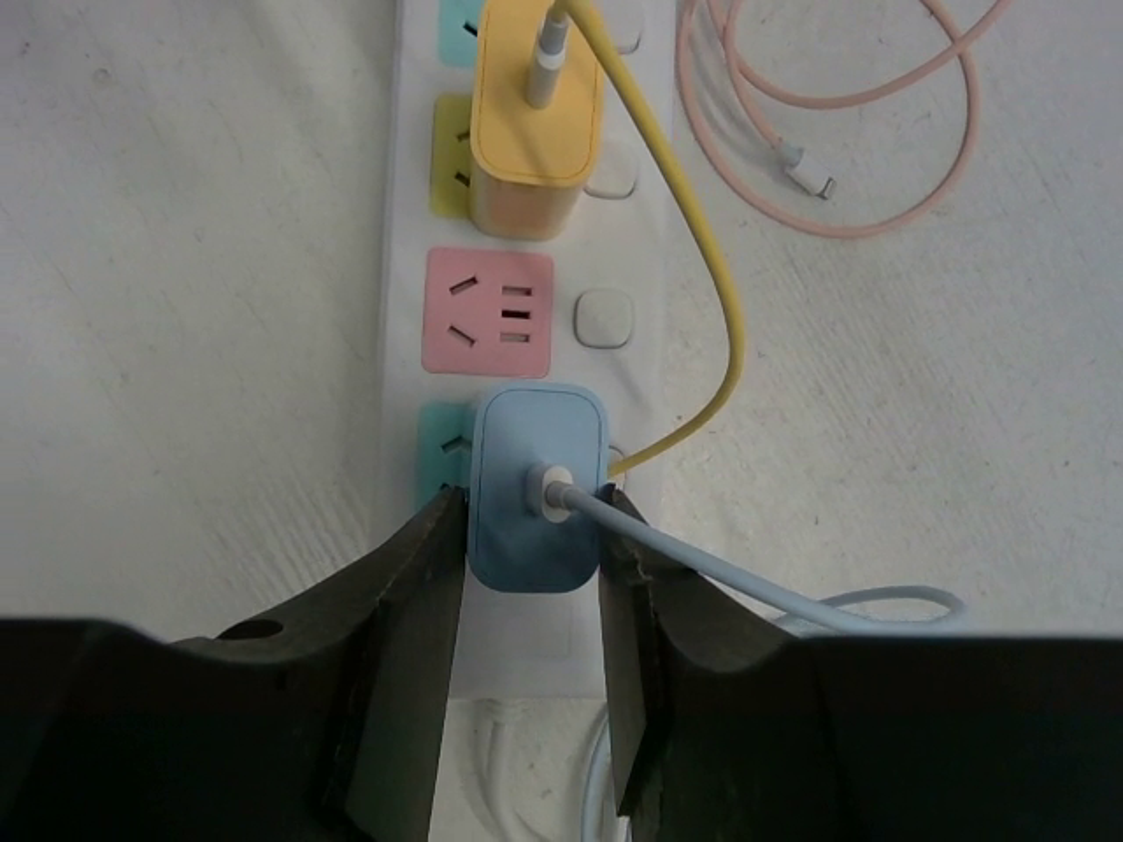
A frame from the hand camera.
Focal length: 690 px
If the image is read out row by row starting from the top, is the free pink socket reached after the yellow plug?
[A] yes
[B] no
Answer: A
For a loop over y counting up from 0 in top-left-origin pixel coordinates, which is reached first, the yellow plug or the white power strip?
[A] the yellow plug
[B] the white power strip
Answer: A
